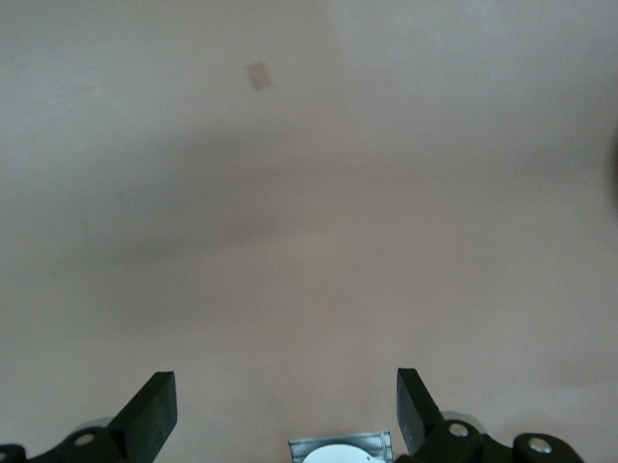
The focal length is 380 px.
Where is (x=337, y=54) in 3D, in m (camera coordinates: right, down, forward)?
(0.031, -0.218, 0.447)

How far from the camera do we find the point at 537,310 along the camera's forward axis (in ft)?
1.905

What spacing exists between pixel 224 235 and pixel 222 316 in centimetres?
14.4

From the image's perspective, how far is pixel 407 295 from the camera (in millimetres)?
577

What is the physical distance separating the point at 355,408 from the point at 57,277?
54.7 centimetres

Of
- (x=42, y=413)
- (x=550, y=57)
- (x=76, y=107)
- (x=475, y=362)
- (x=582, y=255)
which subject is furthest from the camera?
(x=42, y=413)

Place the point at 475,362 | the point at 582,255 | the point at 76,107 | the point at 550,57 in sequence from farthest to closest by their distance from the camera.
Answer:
the point at 475,362 → the point at 582,255 → the point at 76,107 → the point at 550,57

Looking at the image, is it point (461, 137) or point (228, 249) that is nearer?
point (461, 137)

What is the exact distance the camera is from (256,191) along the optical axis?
1.695 feet

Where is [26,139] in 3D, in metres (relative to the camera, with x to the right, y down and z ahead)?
(-0.384, -0.130, 0.498)

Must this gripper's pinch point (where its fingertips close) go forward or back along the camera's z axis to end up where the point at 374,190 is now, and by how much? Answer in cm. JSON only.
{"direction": "forward", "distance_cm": 34.7}

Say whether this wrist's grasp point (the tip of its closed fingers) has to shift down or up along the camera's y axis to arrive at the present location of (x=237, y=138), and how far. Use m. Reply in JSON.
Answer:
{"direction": "up", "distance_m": 0.190}

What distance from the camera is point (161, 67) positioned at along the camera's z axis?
458mm

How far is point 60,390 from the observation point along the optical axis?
679mm

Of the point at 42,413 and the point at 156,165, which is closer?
the point at 156,165

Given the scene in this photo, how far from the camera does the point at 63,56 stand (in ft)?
1.497

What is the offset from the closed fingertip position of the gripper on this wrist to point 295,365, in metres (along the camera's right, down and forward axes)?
(-0.017, 0.159, 0.474)

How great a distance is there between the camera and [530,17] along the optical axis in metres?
0.425

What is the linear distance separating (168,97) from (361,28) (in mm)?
252

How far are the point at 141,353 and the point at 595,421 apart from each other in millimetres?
814

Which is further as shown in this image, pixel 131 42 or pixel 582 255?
pixel 582 255

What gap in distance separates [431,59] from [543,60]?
0.133m

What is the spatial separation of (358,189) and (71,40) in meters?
0.399

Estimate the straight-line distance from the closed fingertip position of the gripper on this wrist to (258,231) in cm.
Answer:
38.8

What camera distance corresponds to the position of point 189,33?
442 mm

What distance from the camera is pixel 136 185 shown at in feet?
1.704

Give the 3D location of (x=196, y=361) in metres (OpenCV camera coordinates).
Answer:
(-0.199, 0.216, 0.642)
